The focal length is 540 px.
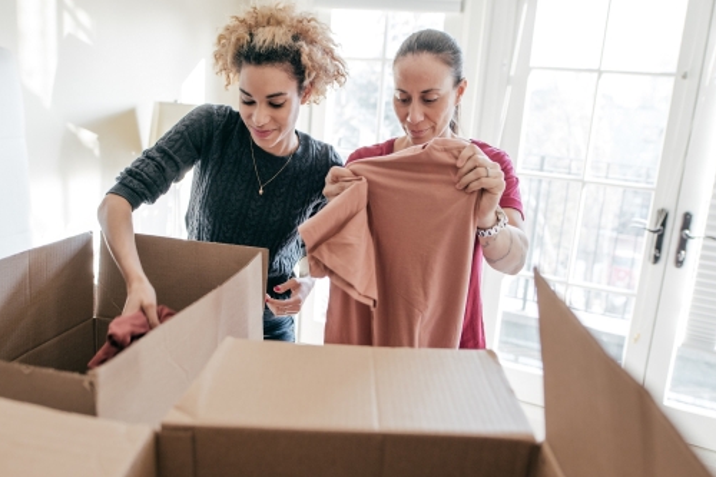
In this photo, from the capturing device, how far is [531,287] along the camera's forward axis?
2.52 meters

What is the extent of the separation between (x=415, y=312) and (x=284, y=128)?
0.52m

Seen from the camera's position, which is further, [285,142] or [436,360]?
[285,142]

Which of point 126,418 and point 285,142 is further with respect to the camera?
point 285,142

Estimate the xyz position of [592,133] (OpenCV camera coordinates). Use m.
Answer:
(0.99, -0.44, 2.27)

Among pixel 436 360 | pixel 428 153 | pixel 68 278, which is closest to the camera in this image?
pixel 436 360

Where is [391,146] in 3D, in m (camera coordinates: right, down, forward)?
(0.08, -0.23, 1.33)

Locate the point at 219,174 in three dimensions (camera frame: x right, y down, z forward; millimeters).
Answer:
(-328, -153, 1285)

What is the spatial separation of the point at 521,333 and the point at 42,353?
86.4 inches

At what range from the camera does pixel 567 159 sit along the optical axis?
2325 mm

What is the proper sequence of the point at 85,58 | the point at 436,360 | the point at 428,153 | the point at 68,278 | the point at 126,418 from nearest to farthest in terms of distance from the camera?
the point at 126,418 < the point at 436,360 < the point at 68,278 < the point at 428,153 < the point at 85,58

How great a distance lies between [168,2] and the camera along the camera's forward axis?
2239 millimetres

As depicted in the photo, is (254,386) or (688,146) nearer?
(254,386)

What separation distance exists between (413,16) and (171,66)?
1.09m

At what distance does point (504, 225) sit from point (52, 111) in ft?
4.86

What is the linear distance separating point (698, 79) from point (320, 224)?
186cm

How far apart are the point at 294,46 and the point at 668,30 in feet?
5.49

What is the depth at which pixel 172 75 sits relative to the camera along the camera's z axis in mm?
2342

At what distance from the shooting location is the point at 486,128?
2.38 metres

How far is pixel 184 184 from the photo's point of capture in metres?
2.49

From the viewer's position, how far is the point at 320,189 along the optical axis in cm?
131

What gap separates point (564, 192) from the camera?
2344 mm

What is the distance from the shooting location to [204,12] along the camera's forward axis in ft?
8.09
